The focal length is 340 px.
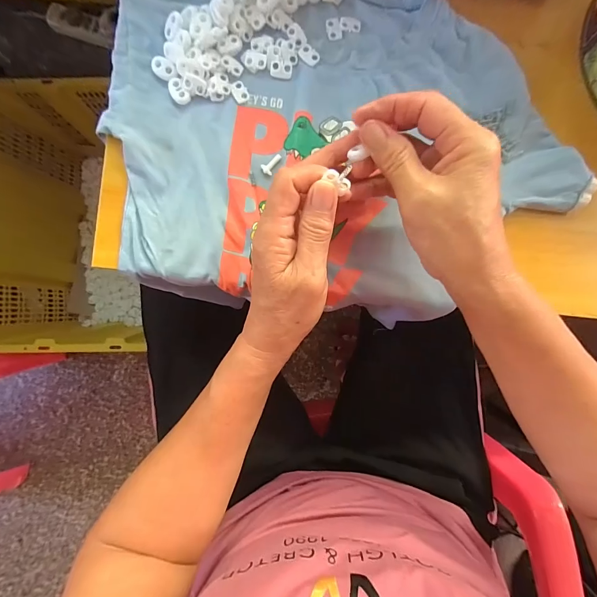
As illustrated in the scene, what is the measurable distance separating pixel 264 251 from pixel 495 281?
14.4cm

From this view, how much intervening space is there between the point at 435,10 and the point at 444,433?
1.379 ft

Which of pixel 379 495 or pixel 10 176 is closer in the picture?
pixel 379 495

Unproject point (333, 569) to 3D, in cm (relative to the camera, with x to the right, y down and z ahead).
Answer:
(2.3, 17.9, 22.2)

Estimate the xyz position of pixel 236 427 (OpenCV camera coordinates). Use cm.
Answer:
(-4.9, 10.2, 26.6)

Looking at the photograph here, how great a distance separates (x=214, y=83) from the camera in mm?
284

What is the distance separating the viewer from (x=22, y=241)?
636 mm

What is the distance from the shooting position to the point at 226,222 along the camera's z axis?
0.934 ft

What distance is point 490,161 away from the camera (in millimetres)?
193

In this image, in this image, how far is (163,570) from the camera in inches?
9.57

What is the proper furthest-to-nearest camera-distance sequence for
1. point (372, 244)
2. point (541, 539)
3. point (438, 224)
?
point (541, 539), point (372, 244), point (438, 224)

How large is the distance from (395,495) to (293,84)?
0.410 metres

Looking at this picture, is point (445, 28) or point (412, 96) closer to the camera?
point (412, 96)

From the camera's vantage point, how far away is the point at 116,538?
0.253 metres

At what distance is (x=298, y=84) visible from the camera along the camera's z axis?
0.954 feet

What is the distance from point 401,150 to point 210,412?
229 millimetres

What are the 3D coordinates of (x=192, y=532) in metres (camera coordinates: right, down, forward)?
(-0.082, 0.181, 0.260)

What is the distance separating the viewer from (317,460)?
0.395m

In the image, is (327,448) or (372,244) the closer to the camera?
(372,244)

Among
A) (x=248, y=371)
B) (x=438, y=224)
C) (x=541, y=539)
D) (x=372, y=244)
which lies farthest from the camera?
(x=541, y=539)

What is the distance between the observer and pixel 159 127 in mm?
287

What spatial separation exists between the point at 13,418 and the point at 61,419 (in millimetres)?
113

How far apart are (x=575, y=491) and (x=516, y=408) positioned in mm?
69
